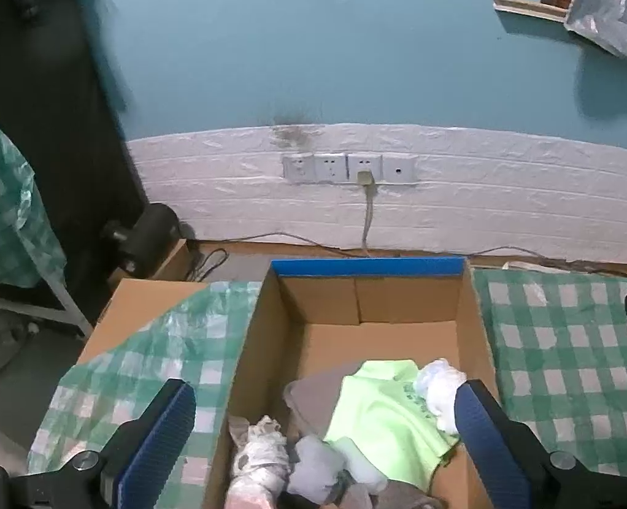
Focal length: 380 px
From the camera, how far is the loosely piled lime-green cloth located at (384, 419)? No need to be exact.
I'd say 320 millimetres.
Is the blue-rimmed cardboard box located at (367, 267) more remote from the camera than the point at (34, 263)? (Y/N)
N
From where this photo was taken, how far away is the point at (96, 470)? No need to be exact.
About 64 millimetres from the camera.
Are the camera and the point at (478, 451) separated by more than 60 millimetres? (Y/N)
Y
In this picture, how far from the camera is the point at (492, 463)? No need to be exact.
It's about 77 millimetres away.
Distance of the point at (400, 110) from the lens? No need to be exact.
The depth is 803 millimetres.
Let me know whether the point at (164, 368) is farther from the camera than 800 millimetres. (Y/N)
N
